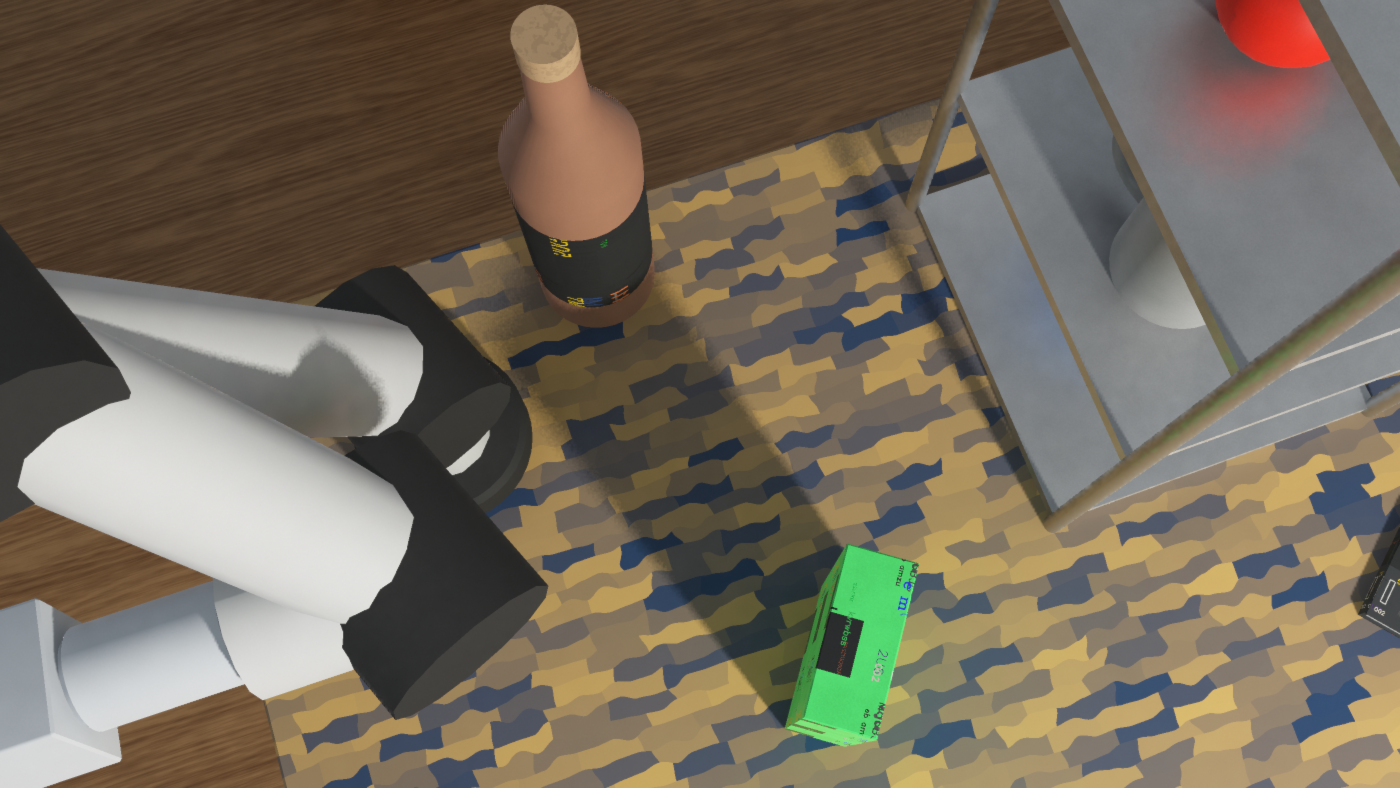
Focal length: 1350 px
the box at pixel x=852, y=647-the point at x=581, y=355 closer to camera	the box at pixel x=852, y=647
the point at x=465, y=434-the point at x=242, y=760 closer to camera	the point at x=465, y=434
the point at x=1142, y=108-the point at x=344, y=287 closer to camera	the point at x=1142, y=108
